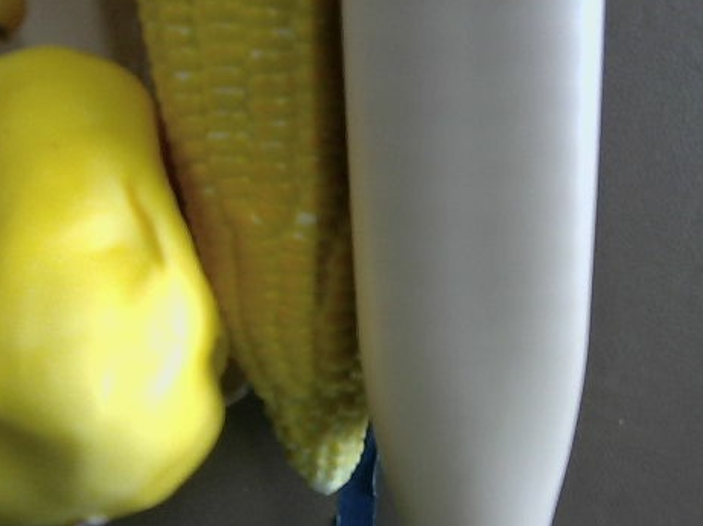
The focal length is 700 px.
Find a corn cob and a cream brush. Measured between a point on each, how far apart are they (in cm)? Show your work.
Corn cob: pixel (256, 160), depth ≈ 11.2 cm
Cream brush: pixel (469, 234), depth ≈ 9.8 cm
Offset across the image ≈ 3.5 cm
Depth offset = 11.2 − 9.8 = 1.4 cm
Total distance = √(offset across the image² + depth offset²) = √(3.5² + 1.4²) = 3.8 cm
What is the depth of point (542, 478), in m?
0.106
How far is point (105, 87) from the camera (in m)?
0.123
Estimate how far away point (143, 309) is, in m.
0.116
